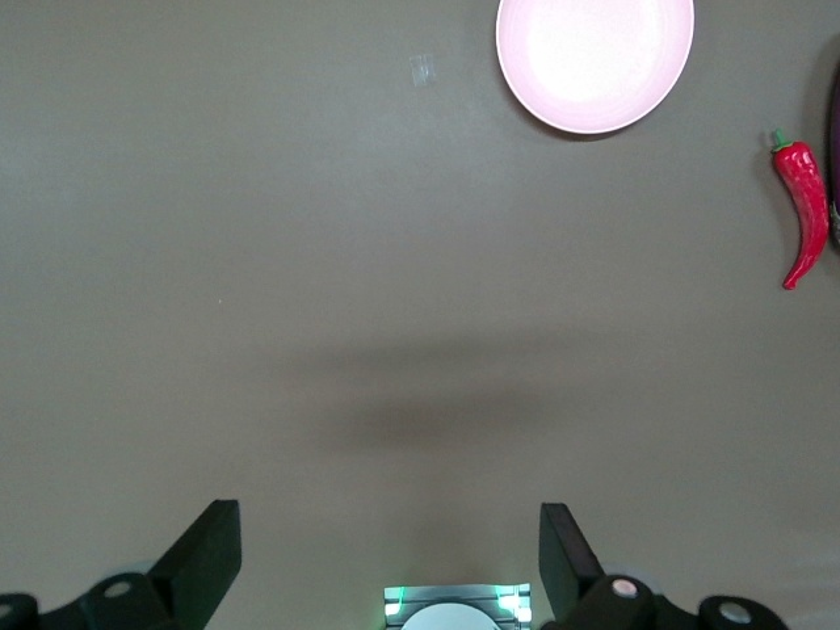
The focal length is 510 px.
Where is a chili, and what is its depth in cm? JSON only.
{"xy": [802, 211], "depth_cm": 55.3}
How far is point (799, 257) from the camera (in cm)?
56.6
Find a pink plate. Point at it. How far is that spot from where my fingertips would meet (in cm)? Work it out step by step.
Where the fingertips would meet: pixel (392, 513), depth ≈ 16.4 cm
Pink plate: pixel (595, 59), depth ≈ 52.8 cm
Ahead = object depth - fingertip depth = 52.8 - 16.4 = 36.4 cm
Right of the fingertips ≈ 18.9 cm
Down from the fingertips ≈ -33.5 cm
Total distance = √(ahead² + right² + down²) = √(36.4² + 18.9² + (-33.5)²) = 53.0 cm
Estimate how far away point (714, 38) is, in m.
0.53
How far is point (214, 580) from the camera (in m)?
0.13
